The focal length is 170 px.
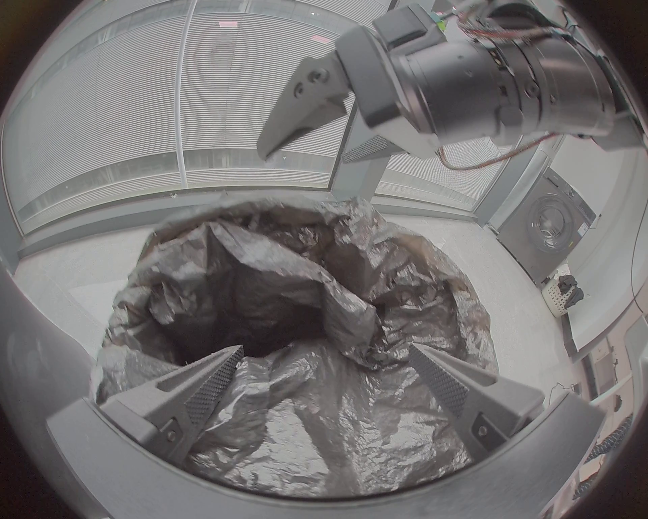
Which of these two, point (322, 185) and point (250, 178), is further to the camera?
point (322, 185)

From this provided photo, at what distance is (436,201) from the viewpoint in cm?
97.7

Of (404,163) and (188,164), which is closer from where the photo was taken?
(188,164)

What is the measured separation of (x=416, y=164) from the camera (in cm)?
71.6

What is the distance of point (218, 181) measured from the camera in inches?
17.68

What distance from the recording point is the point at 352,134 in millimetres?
445

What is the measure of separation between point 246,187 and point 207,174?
12.3 centimetres

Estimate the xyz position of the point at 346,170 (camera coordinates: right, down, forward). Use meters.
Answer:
(0.066, -0.276, 0.501)

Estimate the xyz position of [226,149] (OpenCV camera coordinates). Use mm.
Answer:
(-276, -311, 401)

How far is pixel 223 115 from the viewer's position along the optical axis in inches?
13.15

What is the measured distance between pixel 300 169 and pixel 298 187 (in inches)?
2.36

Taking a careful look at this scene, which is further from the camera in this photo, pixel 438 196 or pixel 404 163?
pixel 438 196

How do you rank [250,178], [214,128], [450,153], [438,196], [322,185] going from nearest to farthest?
[214,128] → [250,178] → [322,185] → [450,153] → [438,196]

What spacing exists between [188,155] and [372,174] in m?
0.520

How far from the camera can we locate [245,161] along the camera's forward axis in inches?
17.67

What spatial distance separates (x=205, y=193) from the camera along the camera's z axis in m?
0.418

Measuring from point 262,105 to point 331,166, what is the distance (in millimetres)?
292

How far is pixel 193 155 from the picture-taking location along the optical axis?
14.56 inches

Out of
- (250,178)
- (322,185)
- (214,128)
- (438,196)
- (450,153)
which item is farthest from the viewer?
(438,196)

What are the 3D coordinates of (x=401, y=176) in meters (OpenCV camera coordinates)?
(0.357, -0.398, 0.740)

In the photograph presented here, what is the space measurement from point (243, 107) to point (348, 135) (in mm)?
307

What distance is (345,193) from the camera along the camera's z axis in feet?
1.723

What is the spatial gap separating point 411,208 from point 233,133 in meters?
0.775
